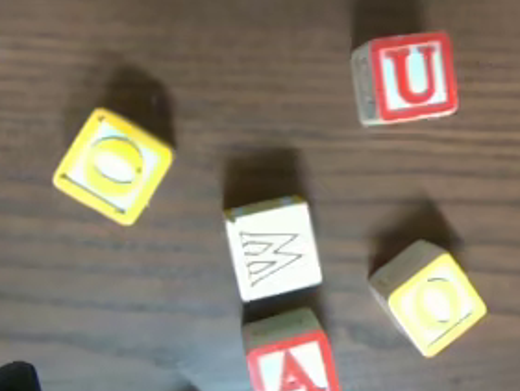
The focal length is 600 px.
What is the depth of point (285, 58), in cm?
24.0
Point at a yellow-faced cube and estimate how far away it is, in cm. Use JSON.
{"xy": [117, 160], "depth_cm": 20.1}
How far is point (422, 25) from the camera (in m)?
0.248
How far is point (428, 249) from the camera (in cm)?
23.6
